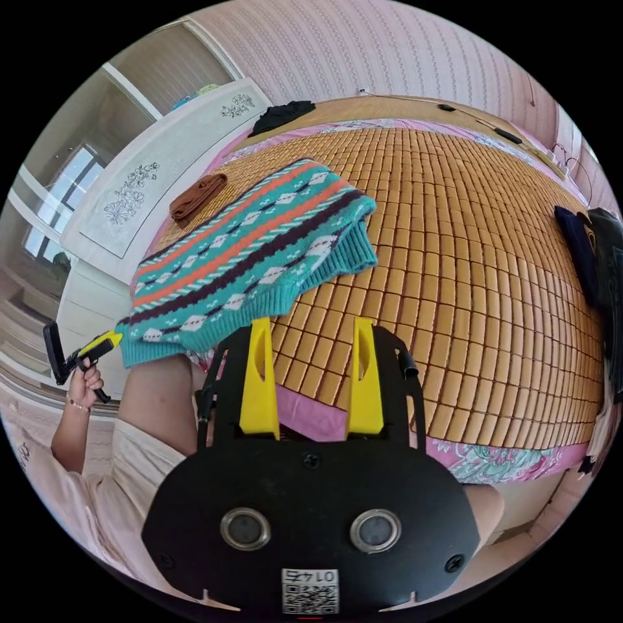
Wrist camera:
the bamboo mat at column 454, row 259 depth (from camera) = 21.2 cm.
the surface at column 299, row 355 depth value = 24.6 cm.
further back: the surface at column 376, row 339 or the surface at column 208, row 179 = The surface at column 208, row 179.
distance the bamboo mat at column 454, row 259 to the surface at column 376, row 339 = 23.2 cm.
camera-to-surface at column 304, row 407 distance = 22.6 cm.
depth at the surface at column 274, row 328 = 27.4 cm.
